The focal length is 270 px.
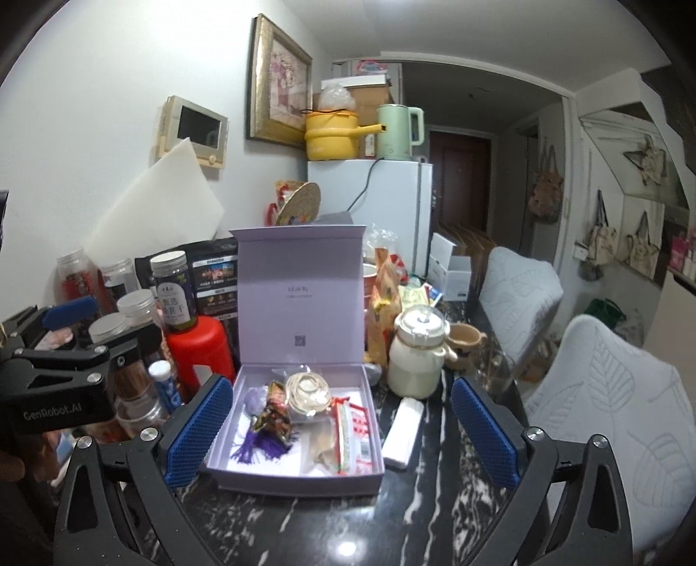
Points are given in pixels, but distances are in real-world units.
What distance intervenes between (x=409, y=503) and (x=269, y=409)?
0.239m

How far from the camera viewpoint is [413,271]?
1.085m

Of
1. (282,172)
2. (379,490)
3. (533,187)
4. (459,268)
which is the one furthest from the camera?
(533,187)

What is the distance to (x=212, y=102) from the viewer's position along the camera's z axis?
517 millimetres

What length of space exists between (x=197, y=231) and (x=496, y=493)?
76.6 cm

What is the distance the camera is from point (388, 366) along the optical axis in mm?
471

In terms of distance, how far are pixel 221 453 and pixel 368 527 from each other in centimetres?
21.9

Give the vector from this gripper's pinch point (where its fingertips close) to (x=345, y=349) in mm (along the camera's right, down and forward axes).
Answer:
(4, 54, 331)

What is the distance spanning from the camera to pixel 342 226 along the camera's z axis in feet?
1.344

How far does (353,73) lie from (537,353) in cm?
191.4

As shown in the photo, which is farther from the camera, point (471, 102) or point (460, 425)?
point (471, 102)

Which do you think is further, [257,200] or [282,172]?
[282,172]

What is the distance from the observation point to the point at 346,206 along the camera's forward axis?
1045 mm

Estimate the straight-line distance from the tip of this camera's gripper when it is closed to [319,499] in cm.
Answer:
27.3

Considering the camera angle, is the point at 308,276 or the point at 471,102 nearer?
the point at 308,276

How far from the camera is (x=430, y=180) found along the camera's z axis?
0.930m

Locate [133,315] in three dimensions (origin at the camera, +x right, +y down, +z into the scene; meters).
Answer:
(-0.269, 0.024, 0.268)

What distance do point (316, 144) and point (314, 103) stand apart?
1.071ft

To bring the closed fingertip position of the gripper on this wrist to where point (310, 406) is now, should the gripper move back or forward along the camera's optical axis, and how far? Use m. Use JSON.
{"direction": "forward", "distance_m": 0.247}

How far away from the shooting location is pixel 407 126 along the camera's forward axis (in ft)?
2.918

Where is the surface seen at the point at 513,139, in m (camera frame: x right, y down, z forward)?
(2.097, -1.932, 2.377)

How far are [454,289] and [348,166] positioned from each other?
24.44 inches

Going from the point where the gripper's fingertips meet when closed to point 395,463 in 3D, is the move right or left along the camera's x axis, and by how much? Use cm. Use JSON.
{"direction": "right", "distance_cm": 7.3}

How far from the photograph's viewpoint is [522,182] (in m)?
2.378

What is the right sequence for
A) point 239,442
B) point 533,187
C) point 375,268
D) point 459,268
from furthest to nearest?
point 533,187 > point 459,268 > point 375,268 > point 239,442

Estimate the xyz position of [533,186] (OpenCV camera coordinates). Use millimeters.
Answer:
(1604, -927, 1681)

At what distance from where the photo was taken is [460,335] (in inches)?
21.20
